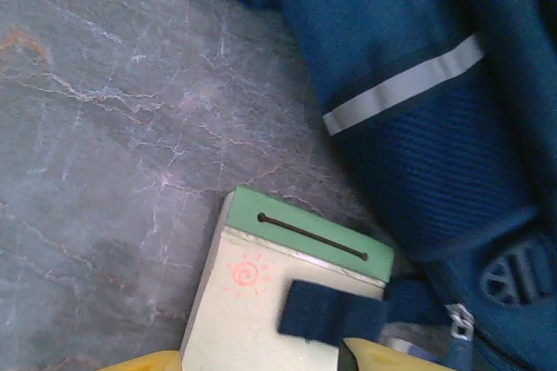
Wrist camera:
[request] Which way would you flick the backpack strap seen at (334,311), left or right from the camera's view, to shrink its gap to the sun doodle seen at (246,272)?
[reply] Left.
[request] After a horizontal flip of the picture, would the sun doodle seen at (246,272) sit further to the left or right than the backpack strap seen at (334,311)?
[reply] Right.
